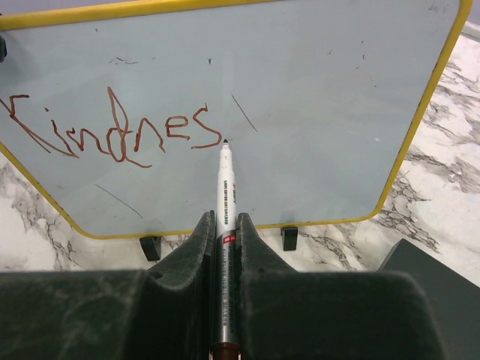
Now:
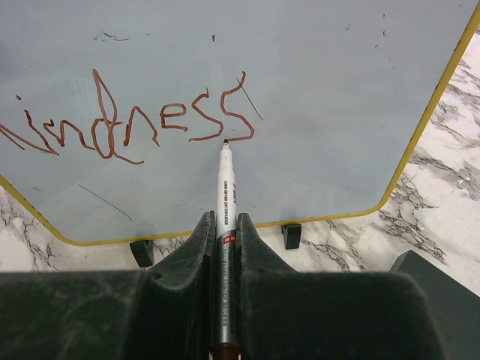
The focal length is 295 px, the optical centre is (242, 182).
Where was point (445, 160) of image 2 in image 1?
[437, 156]
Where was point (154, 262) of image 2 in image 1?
[165, 257]
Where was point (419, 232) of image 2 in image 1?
[413, 224]
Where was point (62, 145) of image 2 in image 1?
[82, 150]
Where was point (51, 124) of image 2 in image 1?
[72, 131]
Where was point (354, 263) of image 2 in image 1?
[351, 253]
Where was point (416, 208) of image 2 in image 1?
[410, 202]
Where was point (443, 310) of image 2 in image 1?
[432, 294]
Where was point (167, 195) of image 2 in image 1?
[174, 193]
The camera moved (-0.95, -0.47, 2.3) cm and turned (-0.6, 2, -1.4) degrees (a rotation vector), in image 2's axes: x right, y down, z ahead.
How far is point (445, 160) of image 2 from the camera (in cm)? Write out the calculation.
Match in image 1: (437, 156)
Lens distortion: small
Corrected for the turn = (437, 156) rotated by (0.6, -2, 1.4) degrees = (423, 158)
Shift in x = 423 − 445 = -22 px
Pixels from centre = 423 − 242 = 181 px
Depth = (focal length × move right − pixels from centre × move ahead) ÷ shift = (295 × (-0.95) − 181 × 2.3) ÷ (-22) = (-280.25 − 416.3) ÷ (-22) = -696.55 ÷ (-22) = 31.7 cm
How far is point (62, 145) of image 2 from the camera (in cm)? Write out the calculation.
Match in image 1: (82, 150)
Lens distortion: small
Corrected for the turn = (82, 150) rotated by (0.6, -2, 1.4) degrees = (69, 142)
Shift in x = 69 − 62 = 7 px, too small to triangulate
Depth ≈ 18.5 cm
